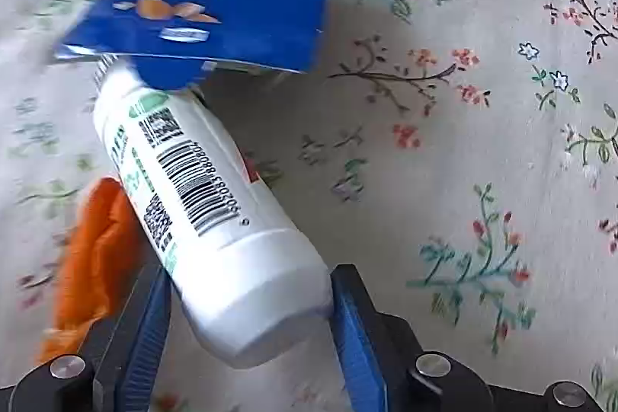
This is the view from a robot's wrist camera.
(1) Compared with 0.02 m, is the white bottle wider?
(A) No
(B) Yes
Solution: (B) Yes
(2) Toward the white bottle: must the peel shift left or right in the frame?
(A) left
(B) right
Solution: (B) right
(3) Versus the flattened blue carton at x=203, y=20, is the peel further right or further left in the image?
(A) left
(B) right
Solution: (A) left
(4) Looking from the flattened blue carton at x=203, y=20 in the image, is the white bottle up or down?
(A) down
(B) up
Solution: (A) down
